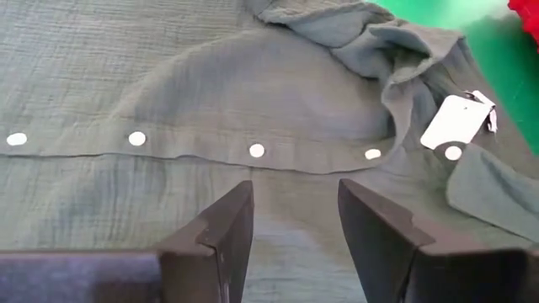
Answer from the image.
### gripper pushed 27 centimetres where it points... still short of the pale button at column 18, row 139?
nope

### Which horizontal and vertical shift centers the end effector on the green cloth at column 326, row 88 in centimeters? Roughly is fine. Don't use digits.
right: four centimetres / up: two centimetres

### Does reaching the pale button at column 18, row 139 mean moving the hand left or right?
left

